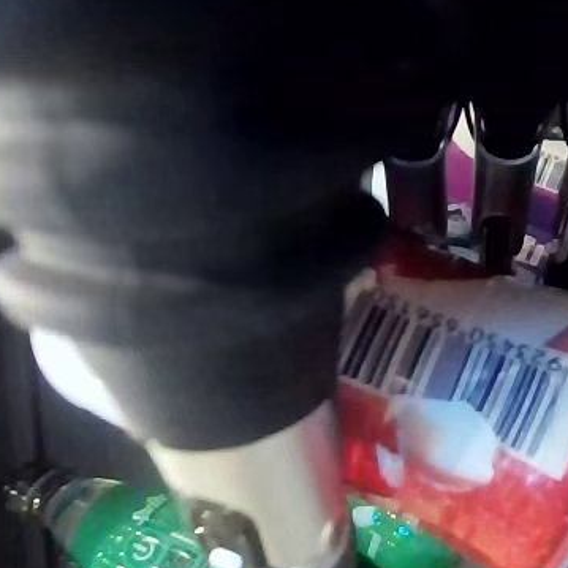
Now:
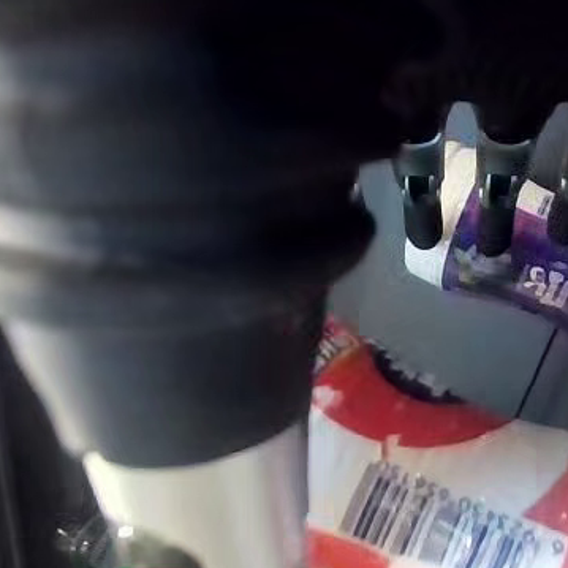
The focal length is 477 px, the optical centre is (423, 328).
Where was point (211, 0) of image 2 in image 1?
on the gripper
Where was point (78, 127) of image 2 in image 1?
on the gripper
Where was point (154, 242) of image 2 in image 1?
on the gripper
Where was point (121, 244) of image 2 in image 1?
on the gripper
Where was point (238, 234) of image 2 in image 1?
on the gripper
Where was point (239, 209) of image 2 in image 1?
on the gripper
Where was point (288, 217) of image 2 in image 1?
on the gripper
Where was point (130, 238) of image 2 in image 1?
on the gripper
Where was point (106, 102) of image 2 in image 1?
on the gripper
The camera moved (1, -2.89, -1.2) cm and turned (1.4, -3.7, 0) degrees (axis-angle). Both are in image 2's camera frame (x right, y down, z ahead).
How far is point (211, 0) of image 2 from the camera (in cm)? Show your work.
Match in image 1: it moves with the camera, so can't triangulate
Depth by eye ≈ 3.9 cm
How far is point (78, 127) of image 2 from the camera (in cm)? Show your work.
Match in image 1: it moves with the camera, so can't triangulate
Depth by eye ≈ 4.0 cm
